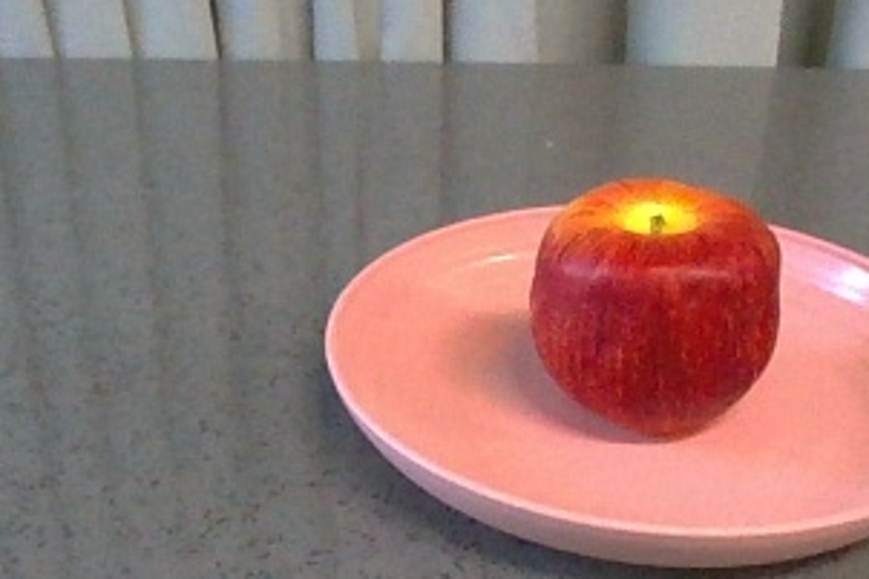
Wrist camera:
Measuring sideways from the apple, which edge of the frame, right or left, could a ruler reach in the shortest distance? Right.
Say someone nudges the apple straight away from the middle of the picture. Would it slide right or left? Right.
